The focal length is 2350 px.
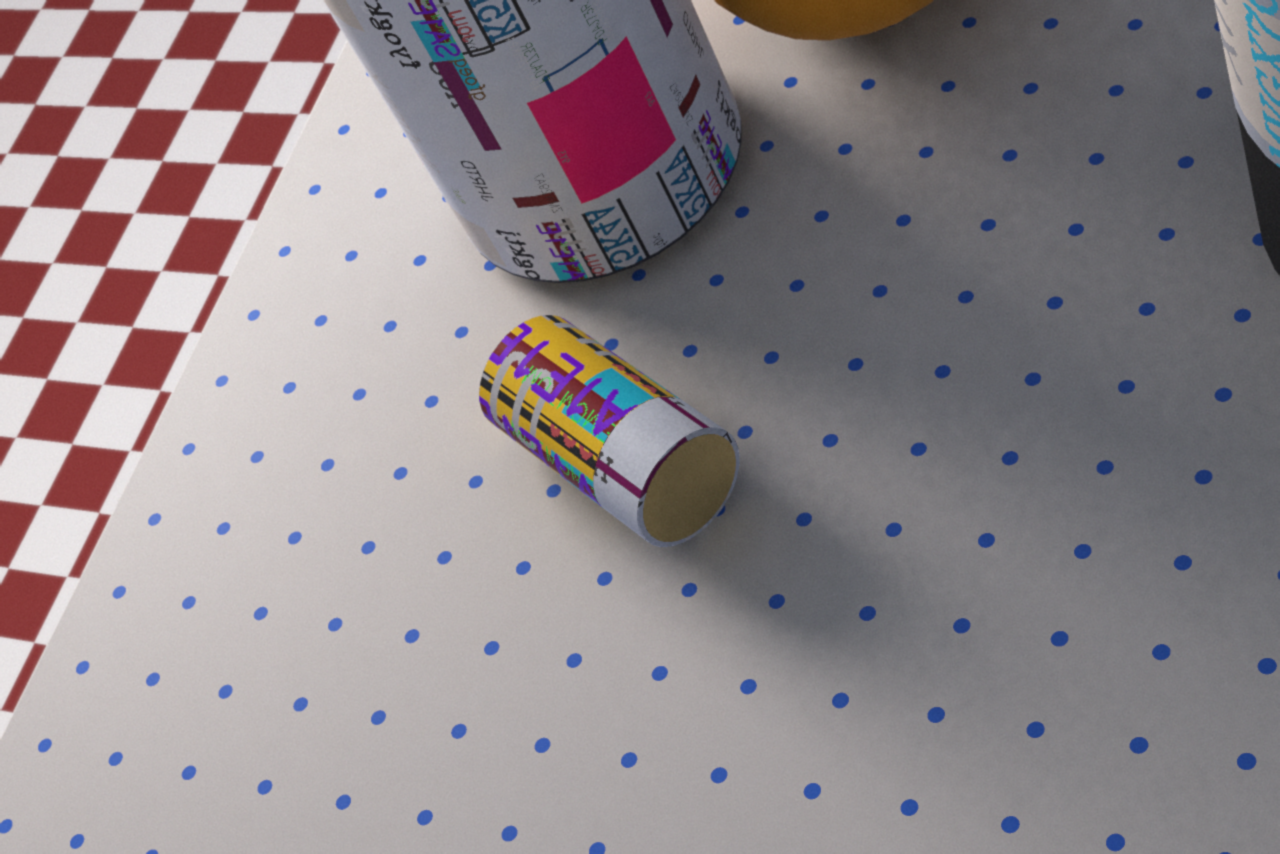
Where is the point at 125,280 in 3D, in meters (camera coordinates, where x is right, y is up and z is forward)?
(-0.345, 0.098, 1.576)

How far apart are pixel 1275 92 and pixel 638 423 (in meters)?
0.131

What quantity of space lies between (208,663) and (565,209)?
4.65 inches

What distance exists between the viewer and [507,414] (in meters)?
0.466

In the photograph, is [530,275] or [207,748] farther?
[530,275]

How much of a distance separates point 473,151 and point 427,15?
0.039m

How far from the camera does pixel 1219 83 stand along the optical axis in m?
0.479

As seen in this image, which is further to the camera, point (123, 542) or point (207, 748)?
point (123, 542)

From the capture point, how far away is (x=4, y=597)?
1.448m

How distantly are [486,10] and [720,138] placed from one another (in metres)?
0.076

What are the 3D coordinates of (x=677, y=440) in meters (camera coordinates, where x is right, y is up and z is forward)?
(0.007, -0.003, 0.440)

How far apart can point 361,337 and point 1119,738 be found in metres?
0.198

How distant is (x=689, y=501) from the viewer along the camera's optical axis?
450 millimetres

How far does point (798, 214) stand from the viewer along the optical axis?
49.6cm

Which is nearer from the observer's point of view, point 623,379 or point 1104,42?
point 623,379

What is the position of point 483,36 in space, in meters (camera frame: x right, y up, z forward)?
(-0.029, 0.073, 0.442)

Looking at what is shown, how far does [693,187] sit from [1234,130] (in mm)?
110

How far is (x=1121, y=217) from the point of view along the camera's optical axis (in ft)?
1.535

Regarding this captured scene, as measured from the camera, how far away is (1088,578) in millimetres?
424

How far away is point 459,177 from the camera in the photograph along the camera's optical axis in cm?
48.1

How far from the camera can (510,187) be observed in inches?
18.79
